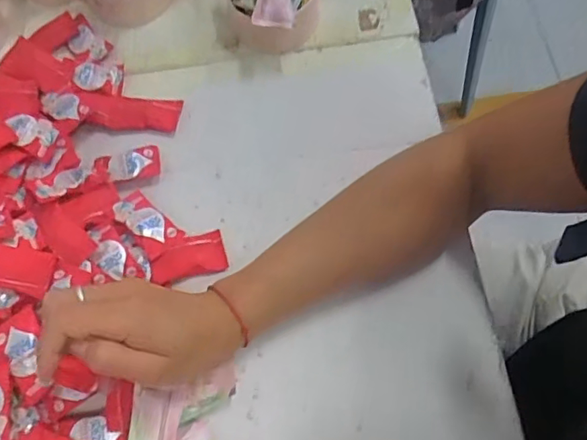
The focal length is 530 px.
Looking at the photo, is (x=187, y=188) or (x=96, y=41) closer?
(x=187, y=188)

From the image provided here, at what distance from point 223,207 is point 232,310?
10.7 centimetres

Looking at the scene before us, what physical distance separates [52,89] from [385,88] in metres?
0.31

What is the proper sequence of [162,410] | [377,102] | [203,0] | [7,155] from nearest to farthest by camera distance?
[162,410] → [7,155] → [377,102] → [203,0]

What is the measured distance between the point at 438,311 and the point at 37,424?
0.961ft

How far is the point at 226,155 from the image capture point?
18.05 inches

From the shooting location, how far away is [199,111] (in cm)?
47.6

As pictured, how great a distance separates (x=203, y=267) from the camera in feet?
1.36

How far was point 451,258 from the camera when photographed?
1.273 feet

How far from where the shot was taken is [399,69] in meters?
0.49

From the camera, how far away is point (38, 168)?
1.441ft

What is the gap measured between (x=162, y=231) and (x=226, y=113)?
0.408 ft

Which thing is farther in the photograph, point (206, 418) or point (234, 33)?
point (234, 33)

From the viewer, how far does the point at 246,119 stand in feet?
1.55

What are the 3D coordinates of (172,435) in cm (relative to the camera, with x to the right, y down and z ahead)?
(-8.2, 14.7, 36.0)

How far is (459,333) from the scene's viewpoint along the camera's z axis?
380 mm

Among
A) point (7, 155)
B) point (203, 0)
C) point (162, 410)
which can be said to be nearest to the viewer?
point (162, 410)

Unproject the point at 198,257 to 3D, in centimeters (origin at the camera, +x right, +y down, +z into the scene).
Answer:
(-7.5, 3.0, 41.6)

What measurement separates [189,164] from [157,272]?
102mm

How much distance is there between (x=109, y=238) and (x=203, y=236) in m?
0.07

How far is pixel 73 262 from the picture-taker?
399 millimetres

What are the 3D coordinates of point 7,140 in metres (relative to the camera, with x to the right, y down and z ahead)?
(-0.232, -0.064, 0.430)
